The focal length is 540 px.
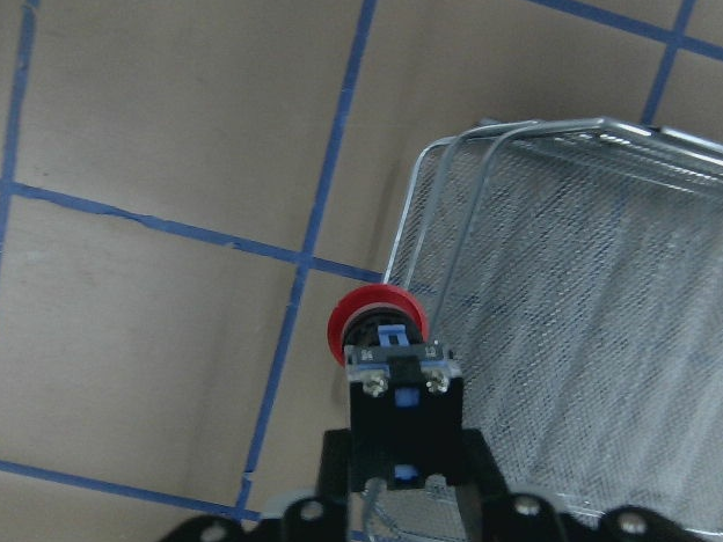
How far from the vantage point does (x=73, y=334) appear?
444 mm

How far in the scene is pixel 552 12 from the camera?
40.4cm

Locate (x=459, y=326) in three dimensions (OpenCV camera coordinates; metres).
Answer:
(0.079, 0.045, 0.436)

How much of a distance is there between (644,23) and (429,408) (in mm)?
398

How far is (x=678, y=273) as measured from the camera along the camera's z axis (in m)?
0.438

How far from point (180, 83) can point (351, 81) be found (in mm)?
129

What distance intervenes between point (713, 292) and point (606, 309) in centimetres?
9.1

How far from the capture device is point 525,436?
45.7 cm

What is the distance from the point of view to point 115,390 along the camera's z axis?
0.456 m

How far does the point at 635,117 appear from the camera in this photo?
1.384 feet

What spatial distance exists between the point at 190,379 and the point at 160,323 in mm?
54

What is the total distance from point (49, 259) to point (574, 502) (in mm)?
489

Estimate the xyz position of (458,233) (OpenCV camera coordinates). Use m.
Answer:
(0.076, -0.030, 0.423)

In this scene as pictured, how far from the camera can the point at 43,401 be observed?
0.455 meters

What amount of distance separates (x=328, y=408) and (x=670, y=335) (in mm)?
295

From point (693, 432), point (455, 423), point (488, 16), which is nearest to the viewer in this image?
point (455, 423)

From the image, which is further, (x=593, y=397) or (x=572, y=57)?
(x=593, y=397)

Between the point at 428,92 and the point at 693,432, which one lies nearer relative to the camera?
the point at 428,92

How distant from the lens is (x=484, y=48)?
40.7cm

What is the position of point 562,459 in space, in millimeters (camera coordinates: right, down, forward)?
(174, 163, 465)

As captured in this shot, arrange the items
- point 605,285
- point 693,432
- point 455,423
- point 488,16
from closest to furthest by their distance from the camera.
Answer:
point 455,423 < point 488,16 < point 605,285 < point 693,432

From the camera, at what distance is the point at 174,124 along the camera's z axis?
41.2cm

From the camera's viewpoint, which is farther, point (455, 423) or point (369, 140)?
point (369, 140)
